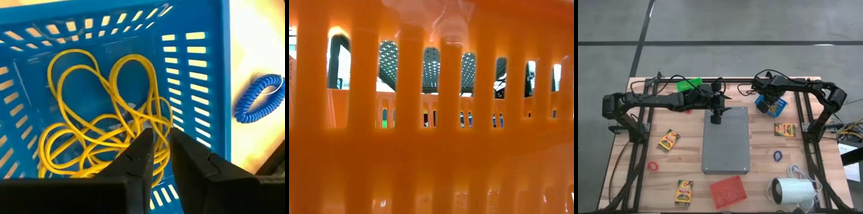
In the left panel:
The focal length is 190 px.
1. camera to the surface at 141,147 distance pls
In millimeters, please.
Looks like 79 millimeters.
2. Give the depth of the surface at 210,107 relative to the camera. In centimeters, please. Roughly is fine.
It's roughly 11 centimeters from the lens.
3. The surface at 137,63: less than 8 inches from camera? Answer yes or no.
yes
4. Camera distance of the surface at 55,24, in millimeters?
Estimated at 76 millimeters.
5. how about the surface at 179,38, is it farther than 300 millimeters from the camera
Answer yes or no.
no
